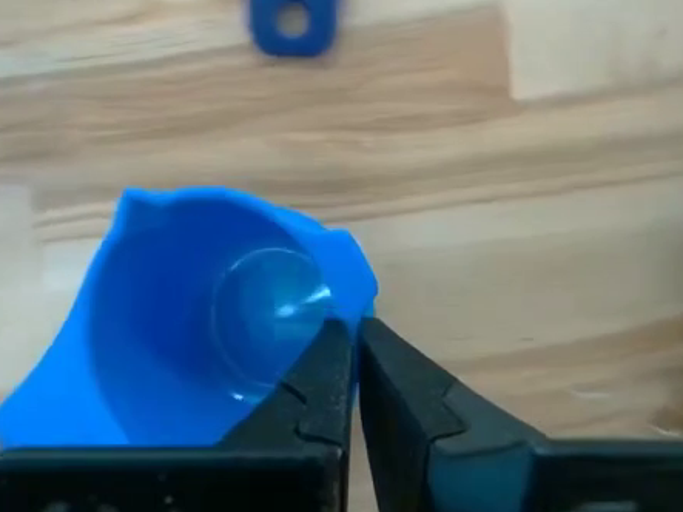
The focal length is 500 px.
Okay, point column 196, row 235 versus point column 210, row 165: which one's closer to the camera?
When point column 196, row 235 and point column 210, row 165 are compared by distance to the camera, the closer is point column 196, row 235.
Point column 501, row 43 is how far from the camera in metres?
In camera coordinates, point column 501, row 43 has a depth of 0.17 m.
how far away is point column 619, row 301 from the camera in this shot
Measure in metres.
From the viewpoint of this photo, point column 619, row 301 is 0.17 m away.
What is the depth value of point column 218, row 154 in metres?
The depth of point column 218, row 154 is 0.17 m.
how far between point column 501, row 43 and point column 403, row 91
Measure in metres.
Going straight from point column 501, row 43 to point column 403, row 91 covers 0.04 m.
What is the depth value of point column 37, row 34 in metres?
The scene depth at point column 37, row 34 is 0.17 m.
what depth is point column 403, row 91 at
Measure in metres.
The distance between the camera and point column 403, row 91 comes out to 0.17 m.
